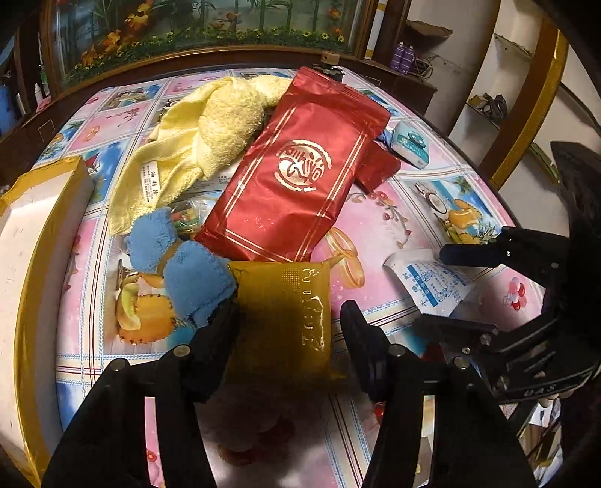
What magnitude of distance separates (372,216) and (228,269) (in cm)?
13.5

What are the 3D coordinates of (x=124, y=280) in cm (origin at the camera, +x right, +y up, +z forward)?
(-11.4, -2.4, 12.9)

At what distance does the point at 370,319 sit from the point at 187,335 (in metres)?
0.114

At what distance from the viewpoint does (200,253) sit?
4.51 inches

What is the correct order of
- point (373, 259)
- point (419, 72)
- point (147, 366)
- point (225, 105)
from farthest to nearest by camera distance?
point (419, 72)
point (373, 259)
point (225, 105)
point (147, 366)

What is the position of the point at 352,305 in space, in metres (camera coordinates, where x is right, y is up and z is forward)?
(0.031, -0.029, 0.108)

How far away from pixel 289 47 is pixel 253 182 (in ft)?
4.088

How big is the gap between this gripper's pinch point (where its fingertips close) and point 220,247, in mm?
55

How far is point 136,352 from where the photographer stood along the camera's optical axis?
0.106 meters

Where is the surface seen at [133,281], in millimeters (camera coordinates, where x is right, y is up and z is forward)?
(-105, -24, 131)

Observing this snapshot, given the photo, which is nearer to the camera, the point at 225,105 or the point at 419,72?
the point at 225,105

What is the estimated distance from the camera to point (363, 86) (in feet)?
1.330

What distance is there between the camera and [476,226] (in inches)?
8.19

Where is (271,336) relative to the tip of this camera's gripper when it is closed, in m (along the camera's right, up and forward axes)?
(-0.008, -0.008, -0.027)

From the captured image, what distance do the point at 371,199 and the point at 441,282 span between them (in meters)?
0.102

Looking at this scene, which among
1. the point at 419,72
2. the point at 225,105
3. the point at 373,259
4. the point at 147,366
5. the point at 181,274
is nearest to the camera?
the point at 147,366

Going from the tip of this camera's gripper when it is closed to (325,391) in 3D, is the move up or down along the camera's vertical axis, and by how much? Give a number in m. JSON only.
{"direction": "down", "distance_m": 0.047}

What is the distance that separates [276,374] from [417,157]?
280 mm

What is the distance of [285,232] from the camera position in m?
0.141

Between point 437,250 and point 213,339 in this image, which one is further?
point 437,250

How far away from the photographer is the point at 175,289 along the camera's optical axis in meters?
0.111

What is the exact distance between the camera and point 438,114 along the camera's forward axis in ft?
3.774

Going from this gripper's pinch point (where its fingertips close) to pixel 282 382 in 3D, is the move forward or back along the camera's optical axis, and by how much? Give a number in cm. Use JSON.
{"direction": "back", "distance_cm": 3.3}

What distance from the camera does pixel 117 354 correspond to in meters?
0.102

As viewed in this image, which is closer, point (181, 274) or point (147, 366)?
point (147, 366)

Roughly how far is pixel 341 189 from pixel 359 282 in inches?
2.51

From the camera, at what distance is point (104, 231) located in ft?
0.486
